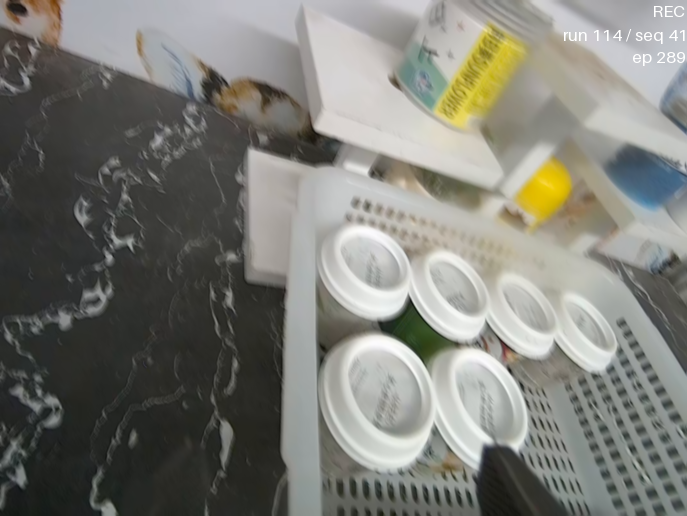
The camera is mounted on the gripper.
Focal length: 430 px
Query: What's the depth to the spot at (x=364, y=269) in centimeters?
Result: 32.1 cm
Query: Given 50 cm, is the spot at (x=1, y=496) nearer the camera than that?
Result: yes
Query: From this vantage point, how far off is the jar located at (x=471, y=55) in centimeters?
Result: 28.7 cm
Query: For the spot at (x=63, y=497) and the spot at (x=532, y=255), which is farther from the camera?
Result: the spot at (x=532, y=255)
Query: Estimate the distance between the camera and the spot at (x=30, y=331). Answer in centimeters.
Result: 26.7 cm
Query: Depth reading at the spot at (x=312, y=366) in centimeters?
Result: 21.7 cm
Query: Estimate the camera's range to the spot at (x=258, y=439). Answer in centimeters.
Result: 29.1 cm
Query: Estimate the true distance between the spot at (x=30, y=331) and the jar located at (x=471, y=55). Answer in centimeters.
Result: 32.7 cm
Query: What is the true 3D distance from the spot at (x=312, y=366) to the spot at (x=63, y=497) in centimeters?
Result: 14.3 cm
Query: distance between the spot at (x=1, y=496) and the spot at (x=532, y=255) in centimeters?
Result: 39.9 cm
